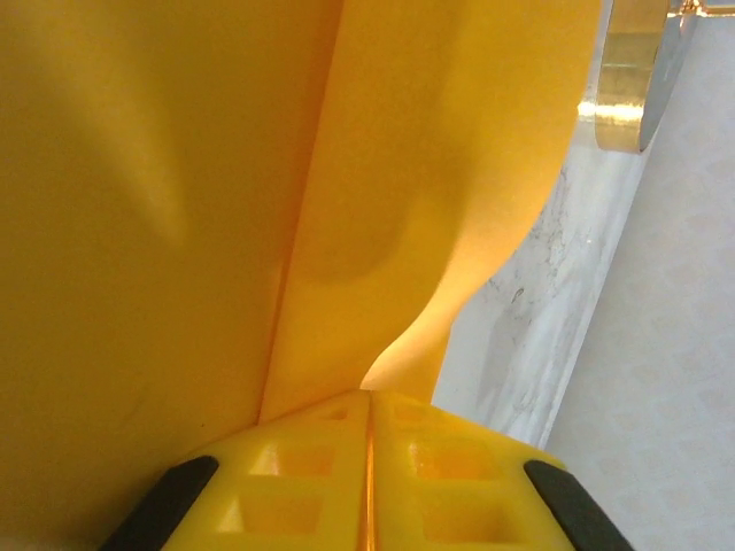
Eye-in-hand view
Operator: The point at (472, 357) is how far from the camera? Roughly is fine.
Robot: Around 17 centimetres
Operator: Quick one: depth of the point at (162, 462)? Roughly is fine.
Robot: Around 6 centimetres
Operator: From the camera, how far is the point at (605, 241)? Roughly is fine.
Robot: Around 42 centimetres
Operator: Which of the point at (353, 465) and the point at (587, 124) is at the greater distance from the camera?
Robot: The point at (587, 124)
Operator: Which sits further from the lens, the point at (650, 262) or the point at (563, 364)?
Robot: The point at (650, 262)
